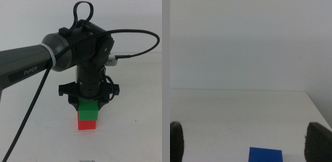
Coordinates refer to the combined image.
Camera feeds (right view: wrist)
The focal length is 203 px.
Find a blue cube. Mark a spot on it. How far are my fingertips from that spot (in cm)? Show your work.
Where the fingertips would meet: pixel (244, 137), depth ~ 11.9 cm
Blue cube: pixel (266, 154), depth ~ 32.7 cm
Ahead = object depth - fingertip depth = 32.7 - 11.9 = 20.8 cm
Right of the fingertips ~ 4.8 cm
Down from the fingertips ~ 8.4 cm
Total distance = sqrt(ahead**2 + right**2 + down**2) = sqrt(20.8**2 + 4.8**2 + 8.4**2) = 22.9 cm
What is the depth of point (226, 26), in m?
0.60
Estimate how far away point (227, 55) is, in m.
0.63
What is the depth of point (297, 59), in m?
0.62
